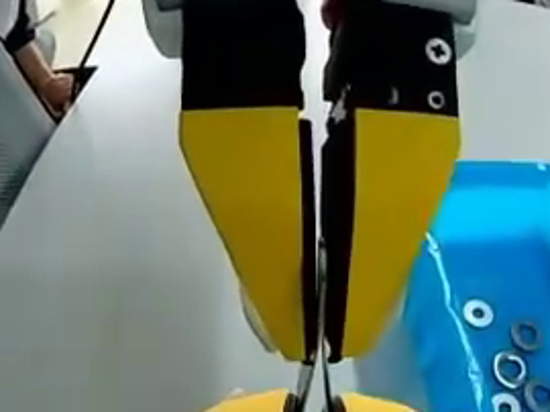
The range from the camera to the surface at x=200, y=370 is 177mm.
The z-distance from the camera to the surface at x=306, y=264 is 75mm.
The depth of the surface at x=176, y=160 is 285mm.
